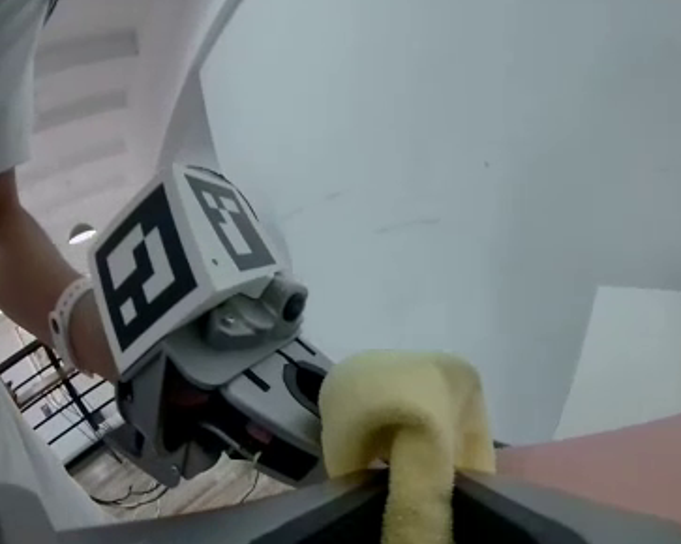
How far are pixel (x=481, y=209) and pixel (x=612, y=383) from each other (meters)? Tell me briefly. Estimated: 0.539 metres.
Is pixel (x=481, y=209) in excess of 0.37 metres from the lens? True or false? true
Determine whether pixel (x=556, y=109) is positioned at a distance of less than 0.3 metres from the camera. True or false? false
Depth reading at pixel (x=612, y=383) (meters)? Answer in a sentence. It's roughly 0.187 metres from the lens.
